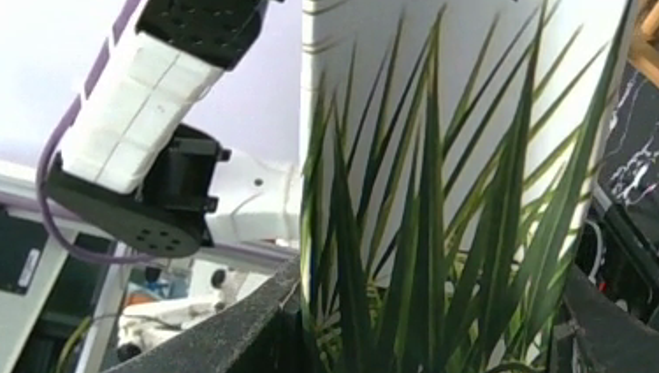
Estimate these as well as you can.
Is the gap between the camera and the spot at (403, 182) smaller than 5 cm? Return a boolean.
False
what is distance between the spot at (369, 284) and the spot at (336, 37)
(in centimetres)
3.2 cm
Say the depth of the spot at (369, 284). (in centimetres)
9.6 cm
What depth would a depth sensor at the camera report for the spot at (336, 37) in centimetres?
8.2 cm
